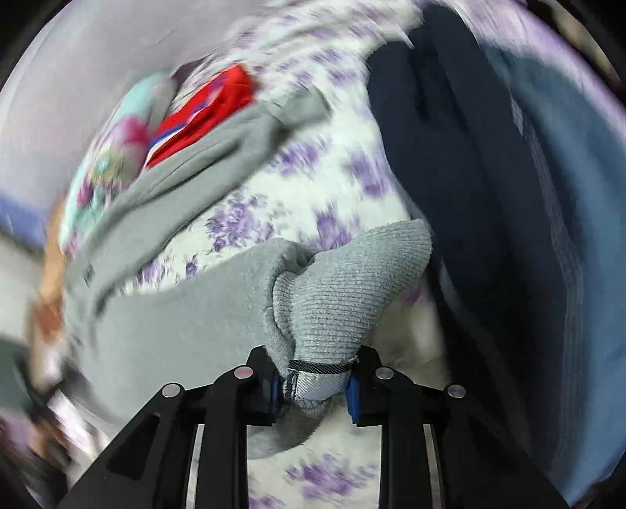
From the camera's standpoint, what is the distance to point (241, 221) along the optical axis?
201 mm

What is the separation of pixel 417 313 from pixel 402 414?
0.077 m

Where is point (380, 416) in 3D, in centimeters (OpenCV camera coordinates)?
(2.1, 4.7, 6.3)

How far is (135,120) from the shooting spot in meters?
0.329

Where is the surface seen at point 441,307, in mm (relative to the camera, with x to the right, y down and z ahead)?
(70, 22, 118)

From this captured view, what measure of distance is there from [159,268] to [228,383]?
209 mm

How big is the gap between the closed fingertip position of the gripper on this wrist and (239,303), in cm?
5.9

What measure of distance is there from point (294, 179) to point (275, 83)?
0.207m

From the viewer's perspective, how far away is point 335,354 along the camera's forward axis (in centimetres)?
8.0

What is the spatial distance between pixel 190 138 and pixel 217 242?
0.226 meters

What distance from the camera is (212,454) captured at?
1.66 inches

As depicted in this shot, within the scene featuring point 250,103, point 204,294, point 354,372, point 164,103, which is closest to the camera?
point 354,372

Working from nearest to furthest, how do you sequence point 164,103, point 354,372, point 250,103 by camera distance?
point 354,372, point 250,103, point 164,103

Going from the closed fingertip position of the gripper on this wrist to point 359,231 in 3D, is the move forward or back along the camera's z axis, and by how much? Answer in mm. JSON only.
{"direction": "forward", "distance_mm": 27}

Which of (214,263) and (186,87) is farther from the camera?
(186,87)

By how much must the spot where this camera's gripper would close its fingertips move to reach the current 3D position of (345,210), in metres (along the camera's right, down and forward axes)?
(0.021, -0.076, 0.036)

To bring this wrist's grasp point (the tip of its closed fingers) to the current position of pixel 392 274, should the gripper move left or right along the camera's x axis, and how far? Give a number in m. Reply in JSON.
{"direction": "right", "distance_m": 0.028}

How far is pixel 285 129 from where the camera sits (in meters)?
0.222

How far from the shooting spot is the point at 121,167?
0.306m

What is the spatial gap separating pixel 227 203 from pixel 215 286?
0.089m

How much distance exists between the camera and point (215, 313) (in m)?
0.168

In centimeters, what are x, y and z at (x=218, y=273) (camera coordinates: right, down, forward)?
(-7.2, 0.5, 17.3)

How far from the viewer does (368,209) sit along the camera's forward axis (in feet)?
0.521

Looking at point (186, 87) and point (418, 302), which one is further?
point (186, 87)

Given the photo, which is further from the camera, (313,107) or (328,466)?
(313,107)

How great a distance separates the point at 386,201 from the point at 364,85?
164mm

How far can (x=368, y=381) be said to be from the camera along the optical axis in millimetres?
75
